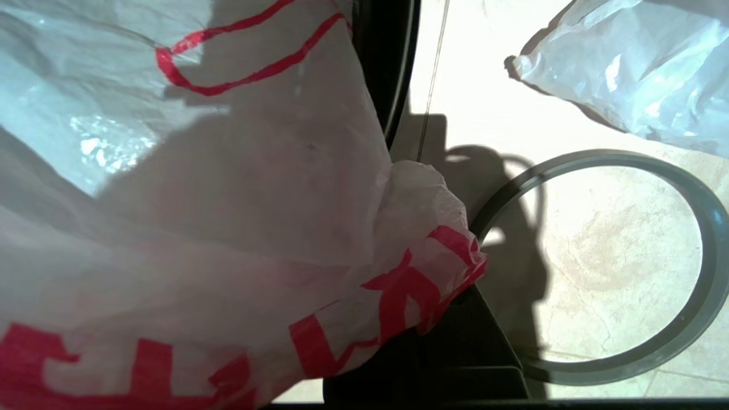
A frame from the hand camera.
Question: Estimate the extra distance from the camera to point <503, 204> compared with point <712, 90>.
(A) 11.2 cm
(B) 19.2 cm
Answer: A

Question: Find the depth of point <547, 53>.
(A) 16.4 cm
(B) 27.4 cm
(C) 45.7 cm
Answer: B

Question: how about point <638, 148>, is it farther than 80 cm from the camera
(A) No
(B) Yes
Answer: A

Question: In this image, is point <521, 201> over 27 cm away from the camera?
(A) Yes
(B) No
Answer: A

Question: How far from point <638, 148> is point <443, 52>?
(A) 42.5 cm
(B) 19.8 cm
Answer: B

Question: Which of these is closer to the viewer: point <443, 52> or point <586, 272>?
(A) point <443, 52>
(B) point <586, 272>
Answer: A

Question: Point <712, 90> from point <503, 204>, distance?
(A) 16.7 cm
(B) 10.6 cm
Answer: A

